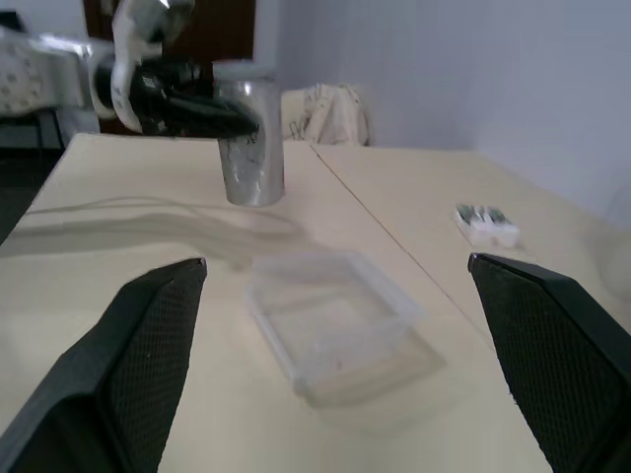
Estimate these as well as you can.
Any idea how far the spot at pixel (549, 395) is from the spot at pixel (177, 402)? Use millimeters. Roughly is fine.
71mm.

Report the depth value at the spot at pixel (125, 312). Use millimeters. Roughly is fine.
66mm.

Which is the closer of the two, the spot at pixel (329, 279) or the spot at pixel (549, 395)?
The spot at pixel (549, 395).

